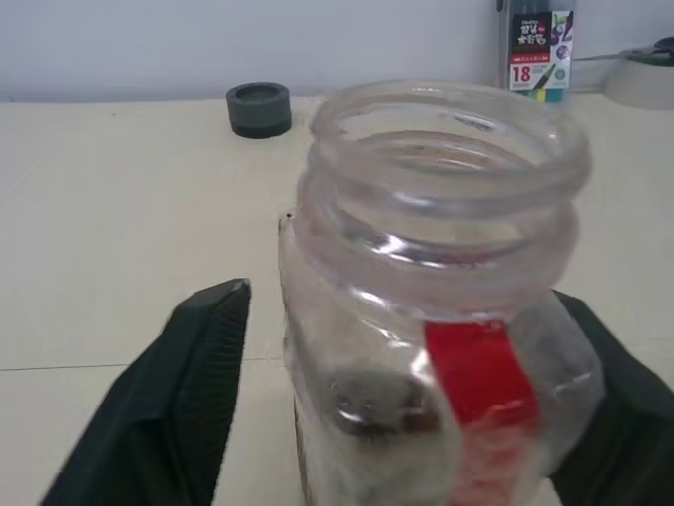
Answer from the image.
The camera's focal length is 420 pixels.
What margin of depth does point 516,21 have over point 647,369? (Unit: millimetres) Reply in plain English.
Estimated 383 millimetres.
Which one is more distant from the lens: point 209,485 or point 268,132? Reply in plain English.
The more distant is point 268,132.
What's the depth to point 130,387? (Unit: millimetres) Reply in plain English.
Point 130,387 sits about 62 millimetres away.
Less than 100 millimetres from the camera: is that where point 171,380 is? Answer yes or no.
yes
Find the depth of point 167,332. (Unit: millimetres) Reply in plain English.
Approximately 72 millimetres.
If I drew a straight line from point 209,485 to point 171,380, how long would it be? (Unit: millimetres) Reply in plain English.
~23 millimetres
